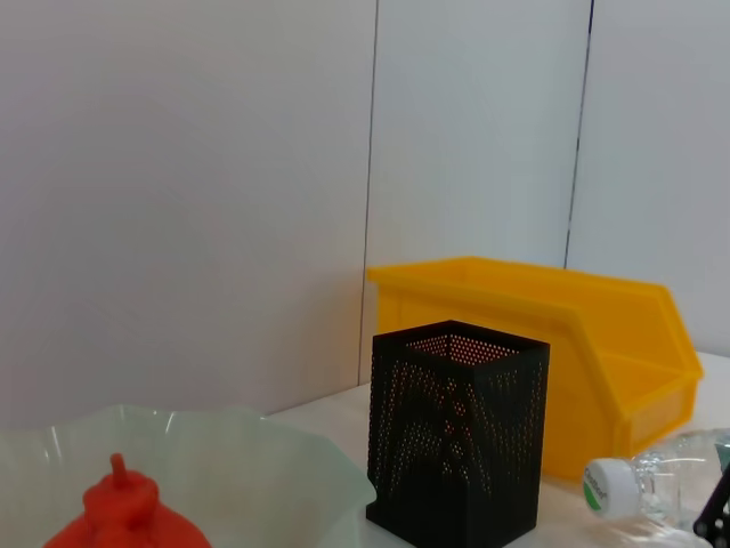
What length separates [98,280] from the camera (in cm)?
42.8

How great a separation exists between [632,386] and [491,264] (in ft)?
0.51

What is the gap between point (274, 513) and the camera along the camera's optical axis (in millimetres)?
371

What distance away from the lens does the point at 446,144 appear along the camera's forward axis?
0.68 meters

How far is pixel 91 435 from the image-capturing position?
0.39 meters

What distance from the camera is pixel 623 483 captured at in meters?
0.37

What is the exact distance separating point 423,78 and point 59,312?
1.253 feet

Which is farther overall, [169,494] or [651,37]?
[651,37]

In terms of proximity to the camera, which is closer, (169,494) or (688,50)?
(169,494)

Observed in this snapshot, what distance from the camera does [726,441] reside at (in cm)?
38.8

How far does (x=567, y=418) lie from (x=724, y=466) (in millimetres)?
95

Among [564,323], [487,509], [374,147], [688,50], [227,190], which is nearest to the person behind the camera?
[487,509]

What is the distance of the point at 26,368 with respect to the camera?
0.40 m

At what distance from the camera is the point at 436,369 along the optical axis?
35.1 centimetres

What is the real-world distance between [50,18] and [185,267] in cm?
17.0

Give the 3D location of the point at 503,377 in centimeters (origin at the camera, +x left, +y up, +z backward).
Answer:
(-7.4, -5.1, -35.3)

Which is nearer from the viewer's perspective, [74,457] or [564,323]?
[74,457]

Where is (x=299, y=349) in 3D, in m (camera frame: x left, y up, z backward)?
(0.047, -0.060, -0.568)

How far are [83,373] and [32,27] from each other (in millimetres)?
201

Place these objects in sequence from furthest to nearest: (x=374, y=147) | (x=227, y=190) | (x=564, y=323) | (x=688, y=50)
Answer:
(x=688, y=50) → (x=374, y=147) → (x=227, y=190) → (x=564, y=323)

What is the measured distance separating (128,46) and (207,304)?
17.6cm

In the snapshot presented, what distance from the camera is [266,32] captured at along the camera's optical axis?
49.6 cm

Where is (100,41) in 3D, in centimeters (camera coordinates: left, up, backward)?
(14.9, 13.7, -40.8)
